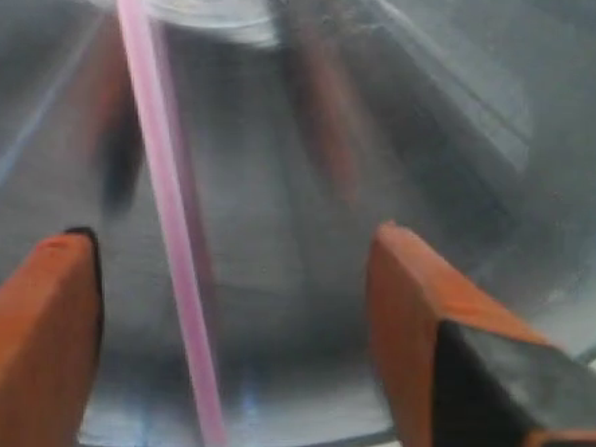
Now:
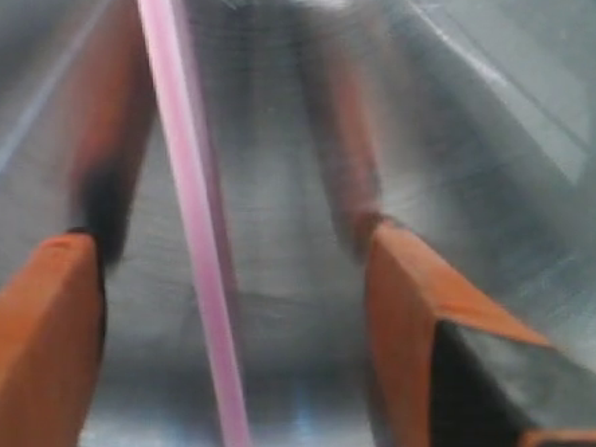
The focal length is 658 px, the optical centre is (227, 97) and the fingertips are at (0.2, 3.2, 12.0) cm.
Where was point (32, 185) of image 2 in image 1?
[33, 191]
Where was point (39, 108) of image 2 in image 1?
[36, 121]
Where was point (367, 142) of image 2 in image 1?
[334, 142]
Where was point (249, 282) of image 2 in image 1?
[228, 275]
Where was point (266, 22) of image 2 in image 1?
[235, 41]
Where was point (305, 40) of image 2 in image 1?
[271, 55]
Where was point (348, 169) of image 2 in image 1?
[319, 167]
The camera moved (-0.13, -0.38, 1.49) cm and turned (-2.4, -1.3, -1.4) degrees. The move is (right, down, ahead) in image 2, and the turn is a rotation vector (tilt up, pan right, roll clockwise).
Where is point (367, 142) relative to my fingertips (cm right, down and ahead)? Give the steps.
In image 1: (334, 142)
Lens distortion: small
Corrected for the turn = (334, 142) rotated by (2.4, 1.3, 1.4) degrees = (348, 117)
Parallax in y = 117 - 142 = -25 px
Pixels from centre = 117 - 97 = 20 px
Depth = (focal length × move down - pixels from centre × move ahead) / parallax = (658 × (-0.38) - 20 × 1.49) / (-25) = (-250.04 - 29.8) / (-25) = -279.84 / (-25) = 11.2 cm
Right of the camera = (x - centre x) × depth / focal length = (367 - 227) × 11.2 / 658 = 2.4 cm
Down from the camera = (y - centre y) × depth / focal length = (142 - 97) × 11.2 / 658 = 0.8 cm
From the fingertips = (right, down, depth) - fingertips = (2.4, 0.8, 11.2) - (0.2, 3.2, 12.0) = (2.2, -2.4, -0.8) cm
Between the fingers? no
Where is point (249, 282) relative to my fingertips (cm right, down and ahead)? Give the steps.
In image 1: (228, 275)
Lens distortion: small
Corrected for the turn = (228, 275) rotated by (2.4, 1.3, 1.4) degrees = (239, 246)
Parallax in y = 246 - 282 = -36 px
Pixels from centre = 246 - 97 = 149 px
Depth = (focal length × move down - pixels from centre × move ahead) / parallax = (658 × (-0.38) - 149 × 1.49) / (-36) = (-250.04 - 222.01) / (-36) = -472.05 / (-36) = 13.1 cm
Right of the camera = (x - centre x) × depth / focal length = (249 - 227) × 13.1 / 658 = 0.4 cm
Down from the camera = (y - centre y) × depth / focal length = (282 - 97) × 13.1 / 658 = 3.7 cm
From the fingertips = (right, down, depth) - fingertips = (0.4, 3.7, 13.1) - (0.2, 3.2, 12.0) = (0.2, 0.5, 1.1) cm
Between the fingers? maybe
